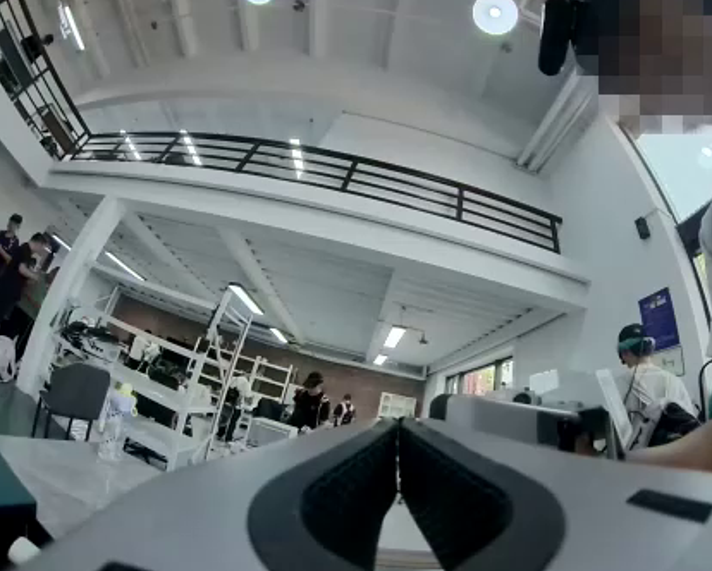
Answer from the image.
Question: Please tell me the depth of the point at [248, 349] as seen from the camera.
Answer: approx. 647.7 cm

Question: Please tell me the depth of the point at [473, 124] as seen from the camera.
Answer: approx. 330.5 cm

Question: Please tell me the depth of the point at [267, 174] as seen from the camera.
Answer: approx. 287.6 cm

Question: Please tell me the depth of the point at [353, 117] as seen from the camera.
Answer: approx. 347.9 cm

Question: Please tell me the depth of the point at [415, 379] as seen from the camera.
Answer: approx. 619.2 cm

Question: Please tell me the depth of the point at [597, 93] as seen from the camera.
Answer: approx. 184.1 cm

